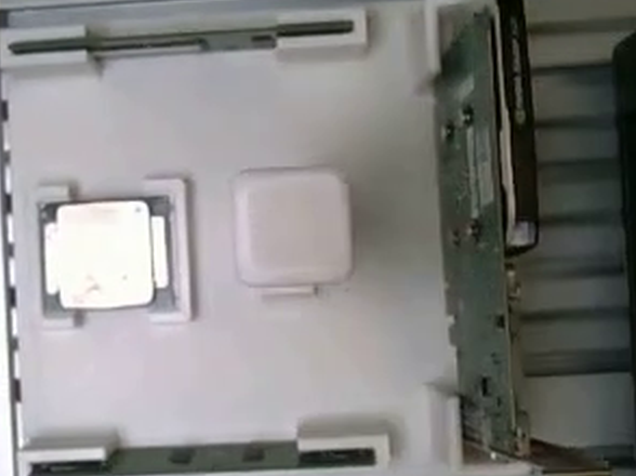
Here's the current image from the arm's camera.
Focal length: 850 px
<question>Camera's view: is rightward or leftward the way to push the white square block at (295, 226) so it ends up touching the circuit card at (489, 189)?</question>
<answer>rightward</answer>
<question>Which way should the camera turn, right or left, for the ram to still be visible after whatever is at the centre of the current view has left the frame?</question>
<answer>left</answer>
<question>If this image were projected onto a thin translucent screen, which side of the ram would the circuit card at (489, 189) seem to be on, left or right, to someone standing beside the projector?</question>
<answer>right</answer>
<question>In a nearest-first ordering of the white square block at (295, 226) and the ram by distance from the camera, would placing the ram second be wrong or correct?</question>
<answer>correct</answer>
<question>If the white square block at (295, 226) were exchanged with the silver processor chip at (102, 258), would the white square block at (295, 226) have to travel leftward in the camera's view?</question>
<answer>yes</answer>
